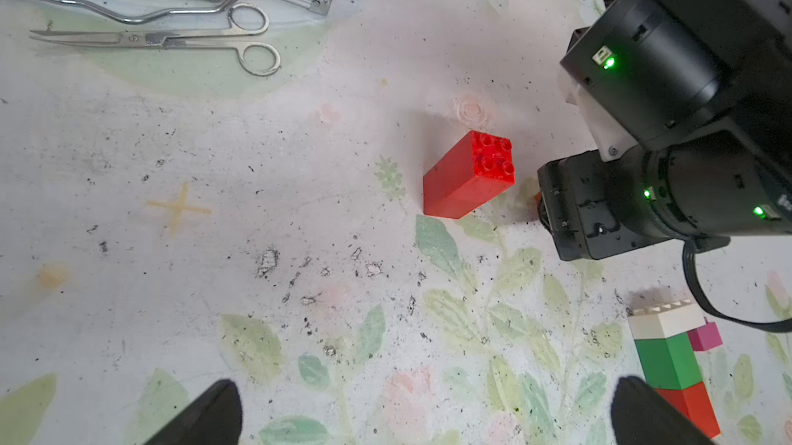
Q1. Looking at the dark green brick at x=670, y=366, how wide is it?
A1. The dark green brick at x=670, y=366: about 4.4 centimeters.

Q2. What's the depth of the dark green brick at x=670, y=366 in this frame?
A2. Depth: 32.8 centimeters.

